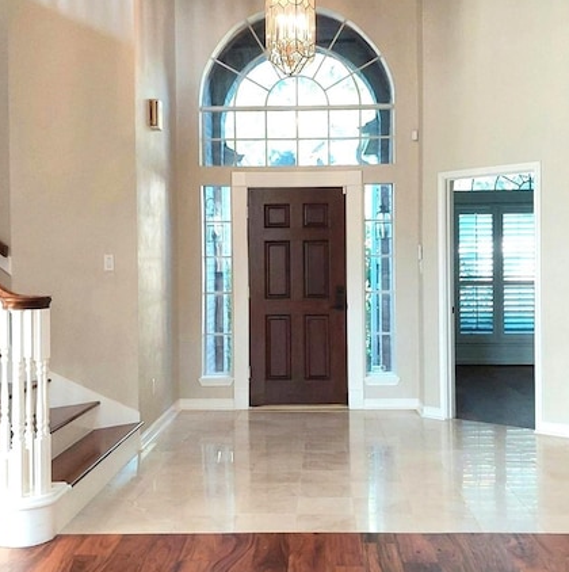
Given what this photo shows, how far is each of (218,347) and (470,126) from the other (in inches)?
117

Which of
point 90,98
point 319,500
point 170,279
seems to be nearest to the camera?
point 319,500

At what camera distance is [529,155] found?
19.9 ft

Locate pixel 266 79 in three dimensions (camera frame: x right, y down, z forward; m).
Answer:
(-0.17, -1.90, 7.25)

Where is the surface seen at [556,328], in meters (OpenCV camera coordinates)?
(2.04, 0.32, 5.97)

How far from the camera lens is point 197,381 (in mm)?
7257

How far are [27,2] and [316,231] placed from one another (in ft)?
10.6

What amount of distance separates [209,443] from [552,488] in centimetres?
243

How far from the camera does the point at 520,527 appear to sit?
12.5 feet

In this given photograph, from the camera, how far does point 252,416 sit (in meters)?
6.89

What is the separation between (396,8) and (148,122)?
2.68 metres

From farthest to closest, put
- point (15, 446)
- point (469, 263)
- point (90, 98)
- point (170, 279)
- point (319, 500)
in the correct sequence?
point (469, 263), point (170, 279), point (90, 98), point (319, 500), point (15, 446)

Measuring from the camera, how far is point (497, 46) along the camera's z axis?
20.5 feet

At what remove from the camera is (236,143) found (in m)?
7.30

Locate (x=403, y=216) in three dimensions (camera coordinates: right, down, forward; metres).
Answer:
(1.08, -0.63, 7.19)

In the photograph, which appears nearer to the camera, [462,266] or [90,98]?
[90,98]

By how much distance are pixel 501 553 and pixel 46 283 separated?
324 centimetres

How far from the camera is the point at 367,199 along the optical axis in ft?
23.8

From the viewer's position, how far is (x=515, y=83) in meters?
6.14

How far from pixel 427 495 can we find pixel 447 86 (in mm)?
3672

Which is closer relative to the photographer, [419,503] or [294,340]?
[419,503]

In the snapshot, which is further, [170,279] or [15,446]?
[170,279]

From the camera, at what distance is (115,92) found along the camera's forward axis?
5.43 m
